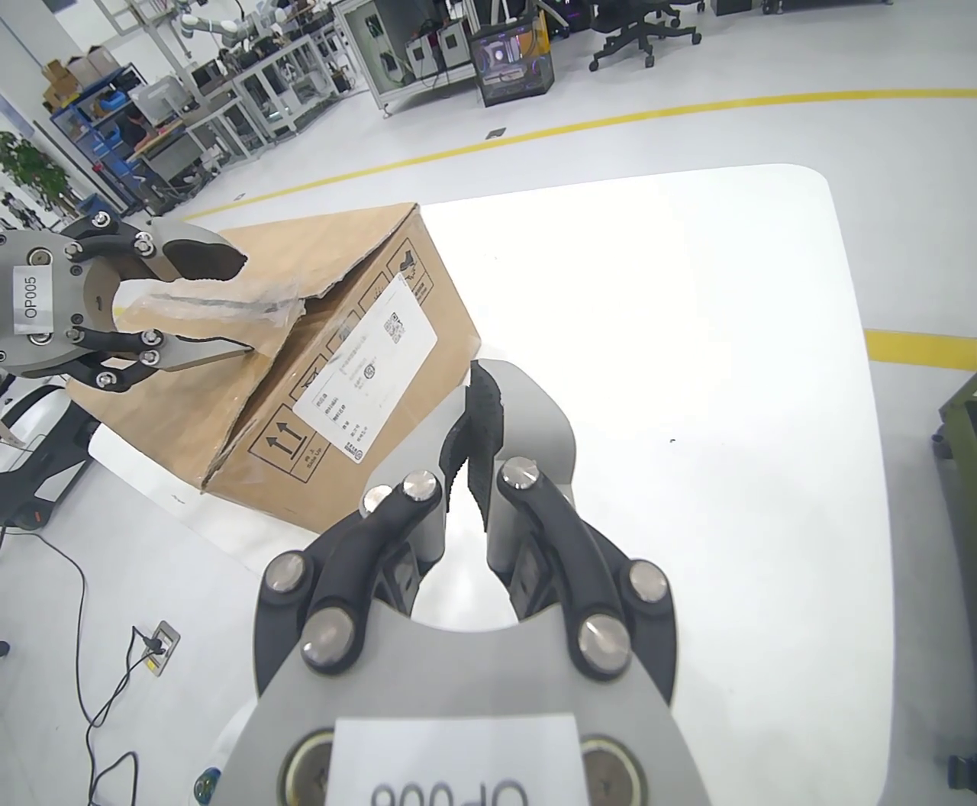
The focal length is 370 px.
[request] Would moving the box at <225, 427> left or right bring it to the horizontal centre of the image? Return JSON.
[reply] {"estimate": "right"}
[request] Which 3D move takes the box at <225, 427> to the white label at <347, 404>, stated as camera left/right, up/down and forward/back distances? In millimeters, please. Use signs: + is right and down and forward. Return JSON.
[reply] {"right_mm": 47, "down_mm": -11, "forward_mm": 59}
